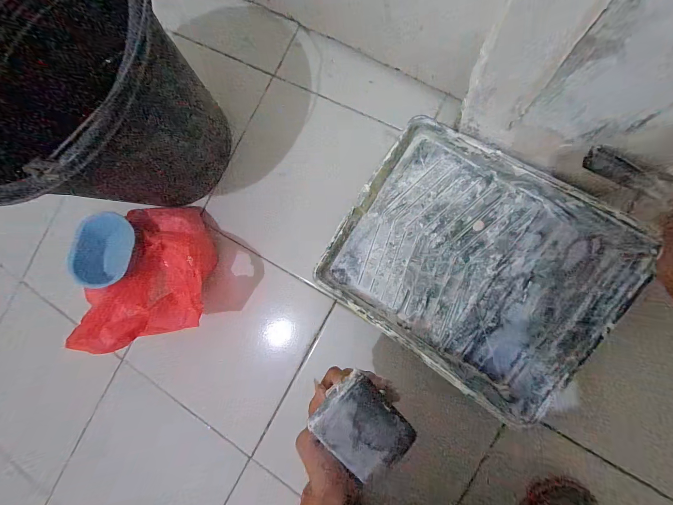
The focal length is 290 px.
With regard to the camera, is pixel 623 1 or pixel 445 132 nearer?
pixel 623 1

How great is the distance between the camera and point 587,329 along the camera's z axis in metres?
0.35

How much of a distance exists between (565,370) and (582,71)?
0.32 meters

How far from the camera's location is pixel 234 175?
1.778 feet

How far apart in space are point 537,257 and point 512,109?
207 millimetres

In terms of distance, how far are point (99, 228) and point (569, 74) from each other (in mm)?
660

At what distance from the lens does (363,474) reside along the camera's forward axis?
0.957 feet

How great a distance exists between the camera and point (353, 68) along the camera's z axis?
1.648 ft

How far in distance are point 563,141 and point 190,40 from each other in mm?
627

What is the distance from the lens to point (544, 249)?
1.311ft

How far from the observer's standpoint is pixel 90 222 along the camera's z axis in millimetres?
491

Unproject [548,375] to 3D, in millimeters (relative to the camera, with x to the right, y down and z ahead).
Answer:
(265, 154, 362)

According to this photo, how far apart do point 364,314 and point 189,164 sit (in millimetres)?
358

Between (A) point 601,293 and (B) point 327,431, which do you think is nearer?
(B) point 327,431

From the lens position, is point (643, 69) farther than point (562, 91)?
No

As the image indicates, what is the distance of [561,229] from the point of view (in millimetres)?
391

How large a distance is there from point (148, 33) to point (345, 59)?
11.62 inches

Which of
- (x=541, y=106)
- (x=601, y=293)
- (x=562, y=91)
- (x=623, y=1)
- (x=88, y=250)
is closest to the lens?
(x=623, y=1)

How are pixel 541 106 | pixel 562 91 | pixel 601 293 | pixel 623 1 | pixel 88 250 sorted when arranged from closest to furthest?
pixel 623 1 → pixel 562 91 → pixel 541 106 → pixel 601 293 → pixel 88 250

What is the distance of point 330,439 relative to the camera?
0.27 meters

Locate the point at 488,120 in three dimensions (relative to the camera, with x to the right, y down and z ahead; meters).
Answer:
(0.180, -0.156, 0.342)

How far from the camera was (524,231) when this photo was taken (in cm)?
39.3

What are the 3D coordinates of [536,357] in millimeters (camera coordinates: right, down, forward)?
(273, 143, 396)
